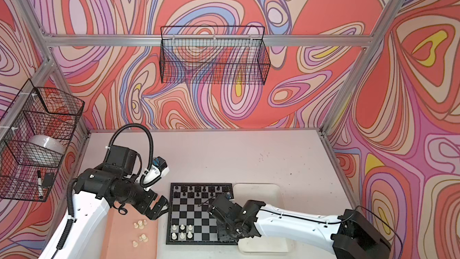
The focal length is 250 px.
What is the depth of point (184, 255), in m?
0.865
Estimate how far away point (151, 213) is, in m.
0.655
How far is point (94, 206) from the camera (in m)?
0.472
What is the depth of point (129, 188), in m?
0.609
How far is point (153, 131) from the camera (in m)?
1.272
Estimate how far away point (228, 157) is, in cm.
113.0
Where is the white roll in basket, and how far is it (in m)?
(39, 149), 0.706 m
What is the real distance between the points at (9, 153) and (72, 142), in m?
0.448
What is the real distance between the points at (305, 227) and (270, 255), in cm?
39.8
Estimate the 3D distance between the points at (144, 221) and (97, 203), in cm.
45.9
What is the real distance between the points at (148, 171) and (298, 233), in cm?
38.2
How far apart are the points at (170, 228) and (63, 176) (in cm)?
53.4
